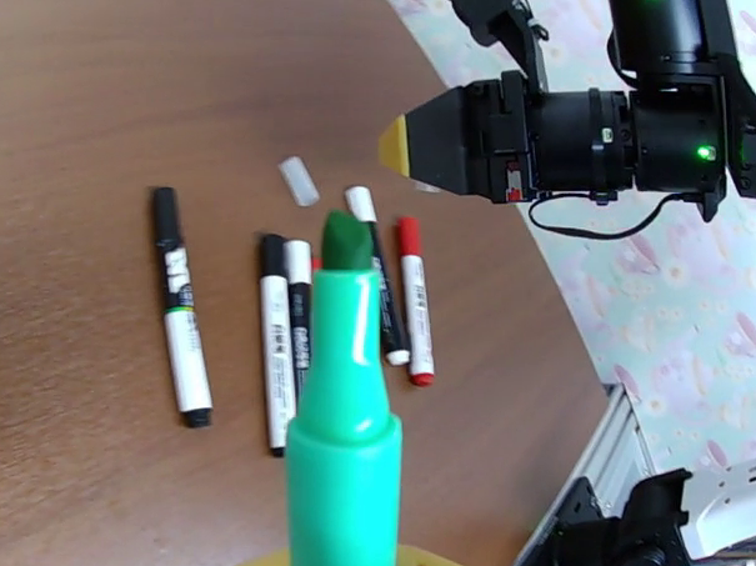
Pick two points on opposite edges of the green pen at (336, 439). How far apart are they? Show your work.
Actual size ≈ 1.4 cm
Endpoints: (288, 438), (401, 442)
Apparent size = √((401 − 288)² + (442 − 438)²) = 113 px
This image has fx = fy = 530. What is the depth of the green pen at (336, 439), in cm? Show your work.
Depth = focal length × actual size / apparent size = 530 × 1.4 / 113 = 6.6 cm
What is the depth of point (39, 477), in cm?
21.2
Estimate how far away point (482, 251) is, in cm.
52.9
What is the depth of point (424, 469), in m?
0.370
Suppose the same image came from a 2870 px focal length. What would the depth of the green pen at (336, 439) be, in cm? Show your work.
Depth = focal length × actual size / apparent size = 2870 × 1.4 / 113 = 35.6 cm
